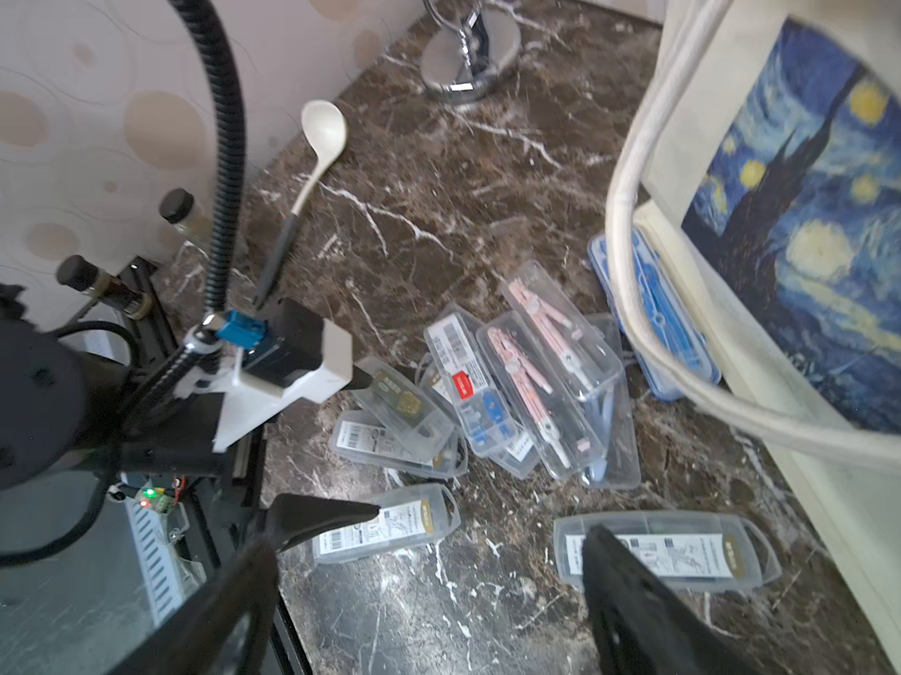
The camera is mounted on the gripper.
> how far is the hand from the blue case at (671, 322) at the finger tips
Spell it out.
Three hundred eleven millimetres.
